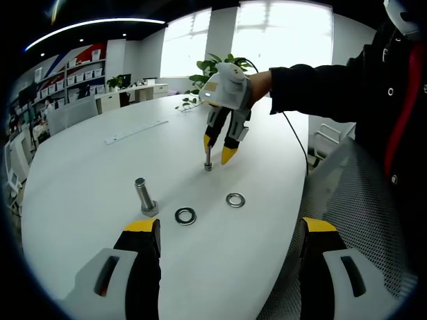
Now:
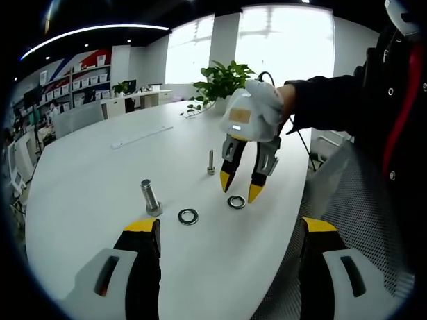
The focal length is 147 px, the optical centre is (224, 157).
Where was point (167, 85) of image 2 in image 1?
[162, 78]
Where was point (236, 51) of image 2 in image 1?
[232, 44]
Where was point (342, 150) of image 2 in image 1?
[343, 147]
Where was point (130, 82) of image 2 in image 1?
[125, 77]
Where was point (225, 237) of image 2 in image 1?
[225, 237]
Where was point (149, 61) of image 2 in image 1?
[144, 55]
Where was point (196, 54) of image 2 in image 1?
[192, 47]
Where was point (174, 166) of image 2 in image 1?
[170, 162]
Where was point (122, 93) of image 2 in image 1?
[117, 87]
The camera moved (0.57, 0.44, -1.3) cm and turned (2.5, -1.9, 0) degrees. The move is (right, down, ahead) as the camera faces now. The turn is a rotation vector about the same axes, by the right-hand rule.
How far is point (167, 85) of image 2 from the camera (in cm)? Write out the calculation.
Match in image 1: (162, 78)
Lens distortion: too large to triangulate
Depth by eye ~ 381.3 cm
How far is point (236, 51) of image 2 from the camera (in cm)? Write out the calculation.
Match in image 1: (232, 44)
Lens distortion: too large to triangulate
Depth by eye ~ 238.3 cm
